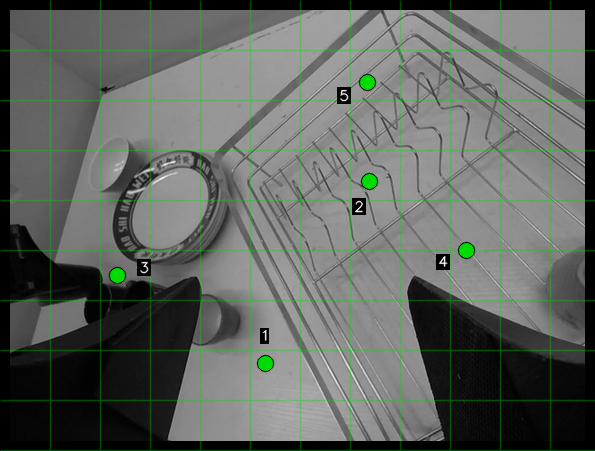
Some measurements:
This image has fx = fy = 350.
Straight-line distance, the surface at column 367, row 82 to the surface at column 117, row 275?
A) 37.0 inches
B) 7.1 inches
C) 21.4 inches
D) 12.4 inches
C
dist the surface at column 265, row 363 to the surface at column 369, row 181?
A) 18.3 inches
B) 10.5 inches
B
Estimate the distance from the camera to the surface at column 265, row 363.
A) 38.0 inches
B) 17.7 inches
B
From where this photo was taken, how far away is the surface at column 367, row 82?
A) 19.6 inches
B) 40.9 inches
A
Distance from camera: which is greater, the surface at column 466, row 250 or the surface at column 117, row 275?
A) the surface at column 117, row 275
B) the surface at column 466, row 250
A
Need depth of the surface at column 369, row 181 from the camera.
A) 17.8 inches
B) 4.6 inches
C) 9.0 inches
A
